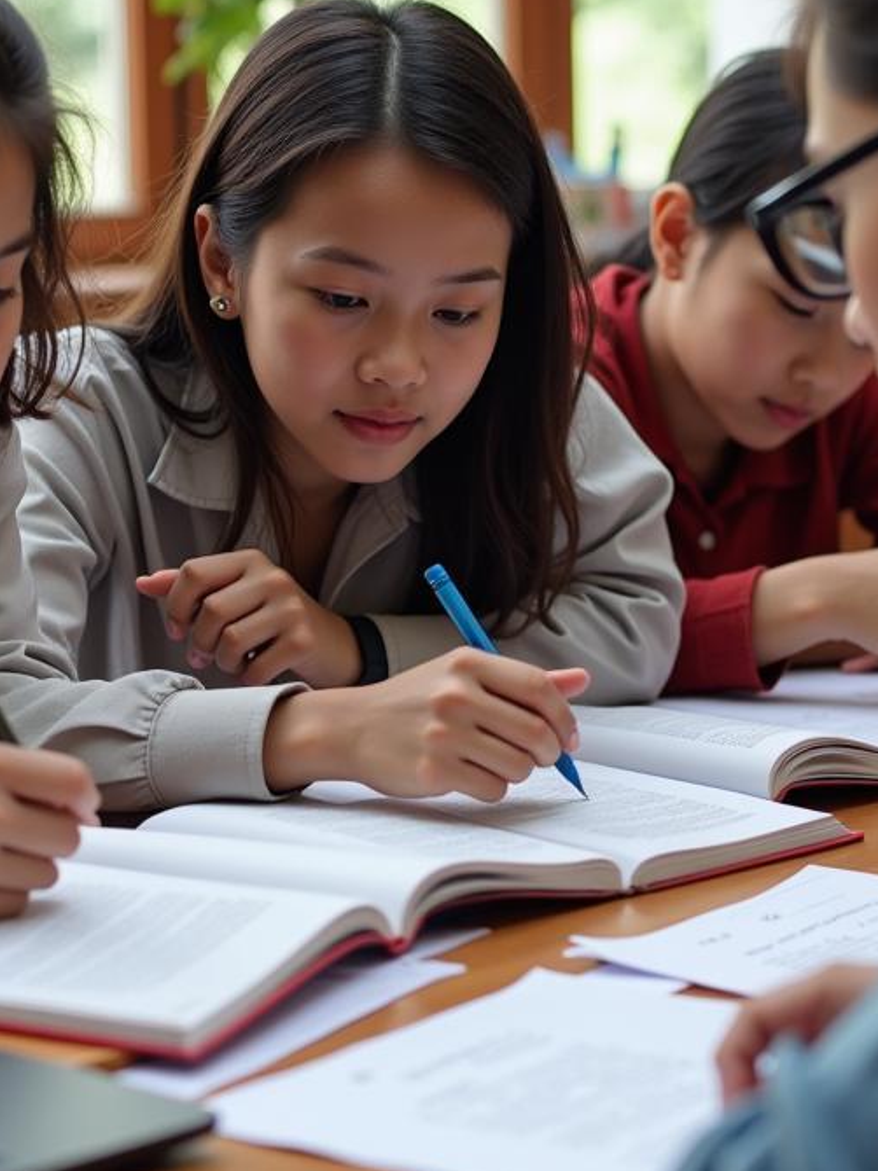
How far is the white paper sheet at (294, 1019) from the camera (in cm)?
105.8
